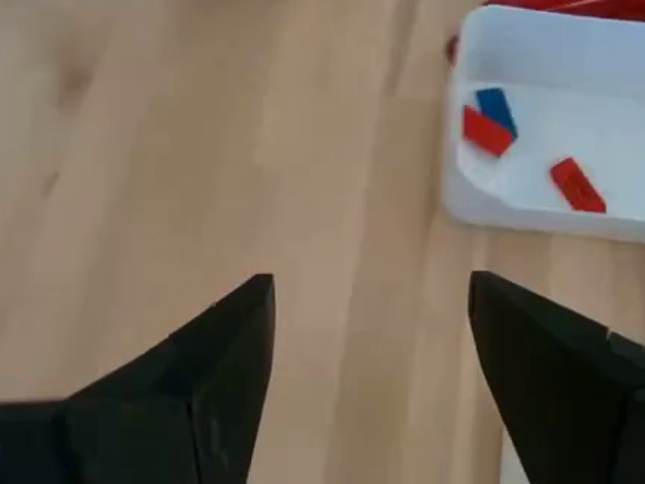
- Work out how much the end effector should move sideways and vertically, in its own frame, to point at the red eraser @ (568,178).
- Right: 17 centimeters and down: 4 centimeters.
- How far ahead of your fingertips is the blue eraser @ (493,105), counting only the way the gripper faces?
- About 29 centimeters.
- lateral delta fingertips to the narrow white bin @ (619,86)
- Right: 21 centimeters.
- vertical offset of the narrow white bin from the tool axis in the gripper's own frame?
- Up: 2 centimeters.
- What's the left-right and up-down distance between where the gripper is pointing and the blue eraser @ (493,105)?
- Right: 12 centimeters and up: 0 centimeters.
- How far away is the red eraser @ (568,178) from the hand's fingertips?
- About 30 centimeters.
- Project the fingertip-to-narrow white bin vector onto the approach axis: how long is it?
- About 29 centimeters.
